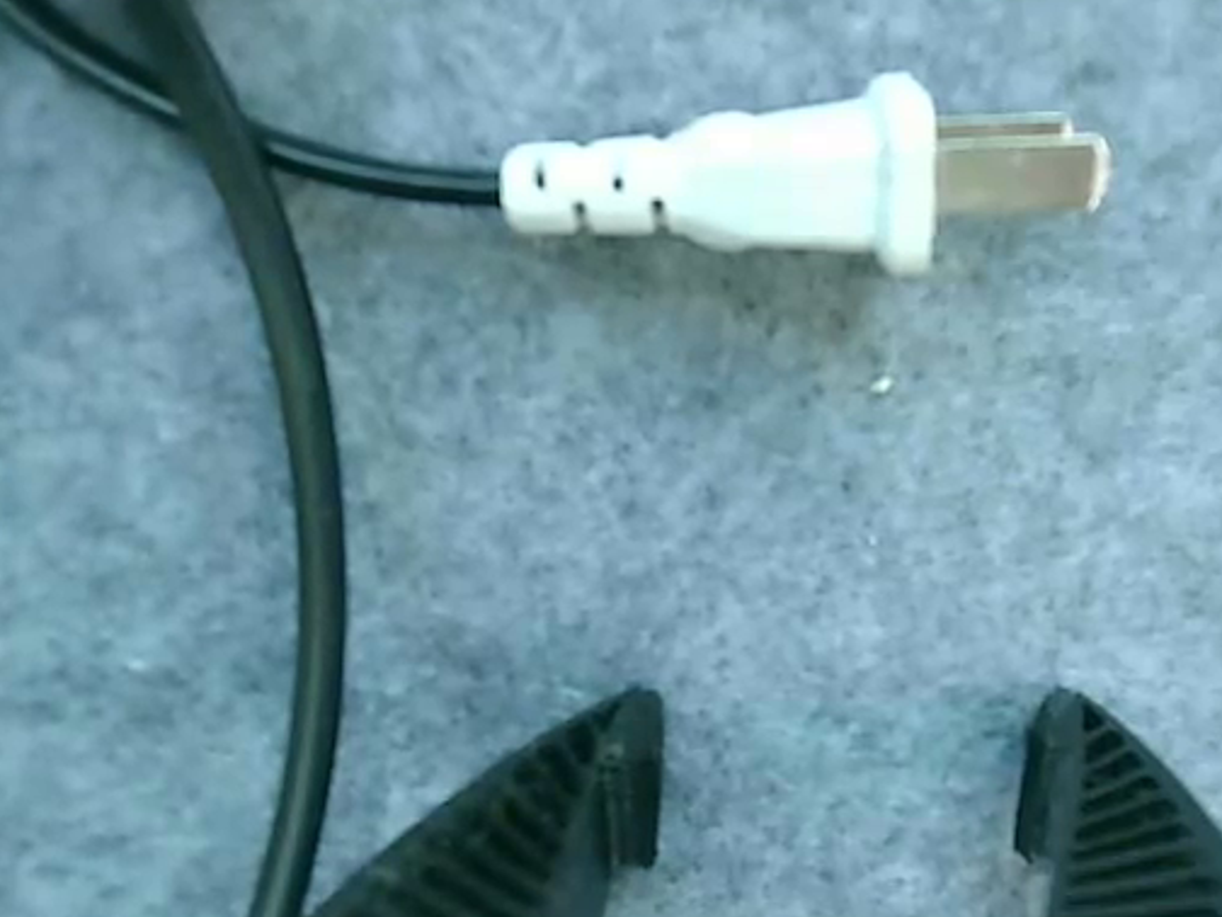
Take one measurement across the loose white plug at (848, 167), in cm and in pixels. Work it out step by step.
True size ≈ 5.2 cm
Endpoints: (589, 140), (1103, 194)
Size in pixels = √((1103 − 589)² + (194 − 140)²) = 517 px
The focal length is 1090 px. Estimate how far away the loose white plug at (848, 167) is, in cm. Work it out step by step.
Distance from the camera = focal length × true size ÷ size in pixels = 1090 × 5.2 ÷ 517 = 11.0 cm
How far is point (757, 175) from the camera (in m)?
0.107
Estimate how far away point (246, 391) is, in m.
0.122
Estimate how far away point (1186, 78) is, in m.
0.123
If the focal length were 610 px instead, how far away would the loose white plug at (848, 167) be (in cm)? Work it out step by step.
Distance from the camera = focal length × true size ÷ size in pixels = 610 × 5.2 ÷ 517 = 6.1 cm
